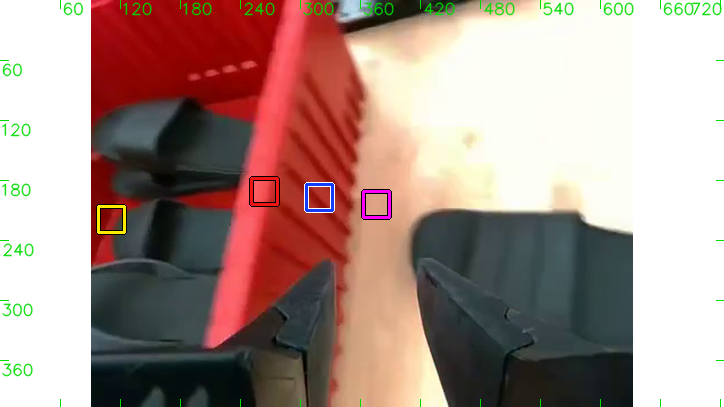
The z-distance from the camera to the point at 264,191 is 0.219 m.
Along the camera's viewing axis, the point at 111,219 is 0.537 m out.
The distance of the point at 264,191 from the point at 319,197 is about 0.109 m.
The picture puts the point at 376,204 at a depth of 0.419 m.
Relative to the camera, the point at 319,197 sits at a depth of 0.325 m.
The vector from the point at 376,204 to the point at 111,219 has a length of 0.417 m.
